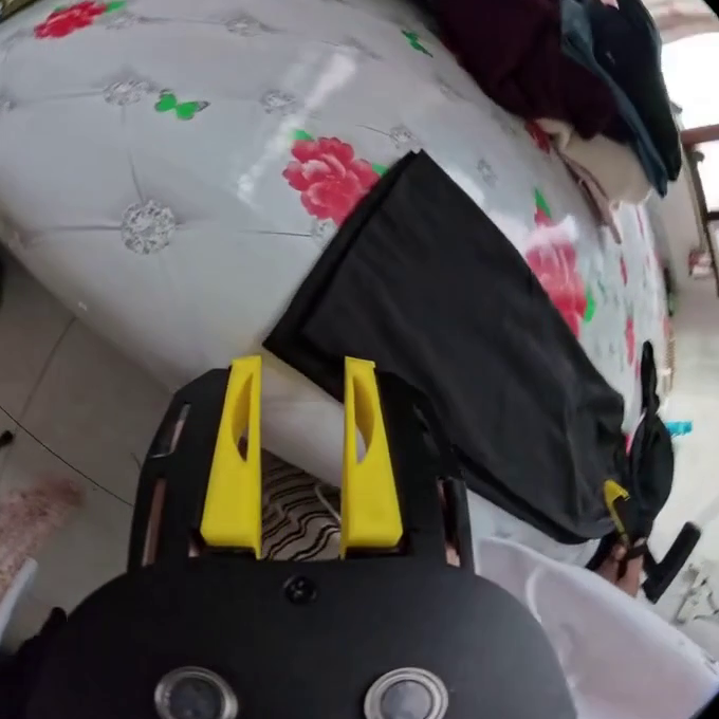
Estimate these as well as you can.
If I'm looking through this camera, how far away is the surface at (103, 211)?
14.2cm
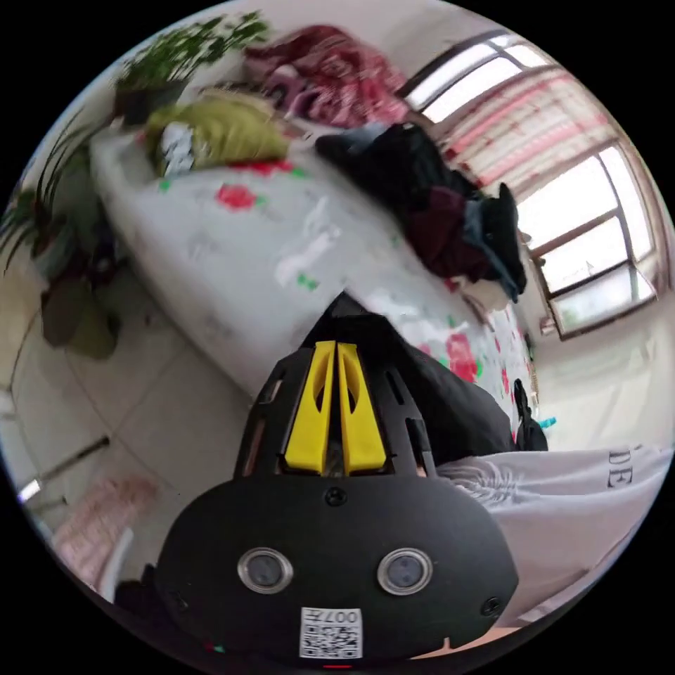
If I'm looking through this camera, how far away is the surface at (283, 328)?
28.7cm
